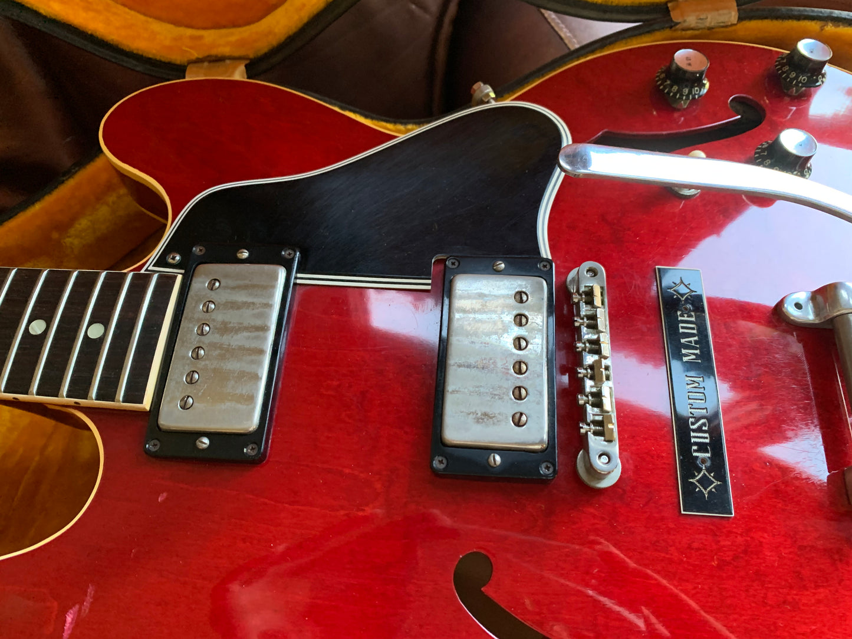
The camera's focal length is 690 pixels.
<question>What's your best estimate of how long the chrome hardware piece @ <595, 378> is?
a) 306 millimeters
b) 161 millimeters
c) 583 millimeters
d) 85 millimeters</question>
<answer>d)</answer>
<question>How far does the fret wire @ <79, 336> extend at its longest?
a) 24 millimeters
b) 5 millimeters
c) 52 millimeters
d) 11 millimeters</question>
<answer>c)</answer>
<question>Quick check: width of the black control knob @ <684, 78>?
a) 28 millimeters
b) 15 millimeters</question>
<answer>a)</answer>
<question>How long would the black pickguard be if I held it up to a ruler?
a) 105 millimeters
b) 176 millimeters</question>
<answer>b)</answer>
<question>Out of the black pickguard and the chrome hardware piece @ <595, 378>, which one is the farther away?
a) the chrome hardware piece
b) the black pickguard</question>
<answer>b)</answer>
